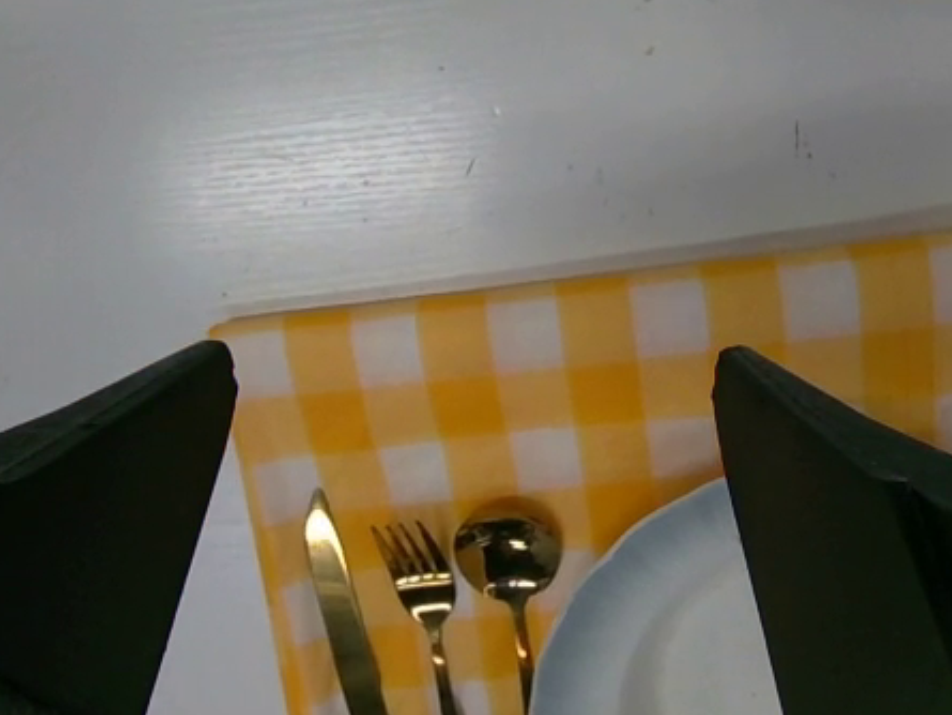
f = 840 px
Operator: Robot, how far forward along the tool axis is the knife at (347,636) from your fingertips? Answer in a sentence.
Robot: Measured along the approach axis, the fingertips are short of the knife at (347,636) by 1.7 centimetres.
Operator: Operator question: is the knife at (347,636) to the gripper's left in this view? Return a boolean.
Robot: True
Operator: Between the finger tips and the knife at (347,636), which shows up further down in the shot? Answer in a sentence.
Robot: The knife at (347,636) is further down in the shot.
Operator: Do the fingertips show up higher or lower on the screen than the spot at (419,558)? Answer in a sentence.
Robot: In the image, the fingertips appear higher than the spot at (419,558).
